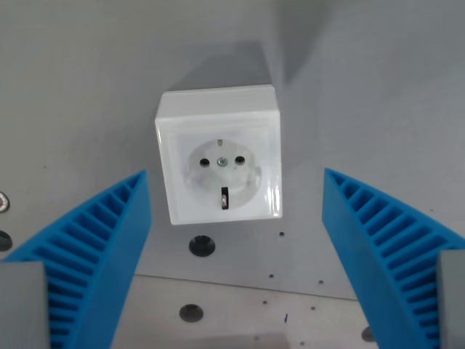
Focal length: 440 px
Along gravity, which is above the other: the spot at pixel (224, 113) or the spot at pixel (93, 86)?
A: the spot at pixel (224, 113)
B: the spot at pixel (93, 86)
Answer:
A
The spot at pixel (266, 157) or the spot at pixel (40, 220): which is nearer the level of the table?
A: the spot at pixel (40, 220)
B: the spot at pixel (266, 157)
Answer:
A
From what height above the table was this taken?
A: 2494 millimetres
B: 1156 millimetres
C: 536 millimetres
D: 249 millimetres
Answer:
D
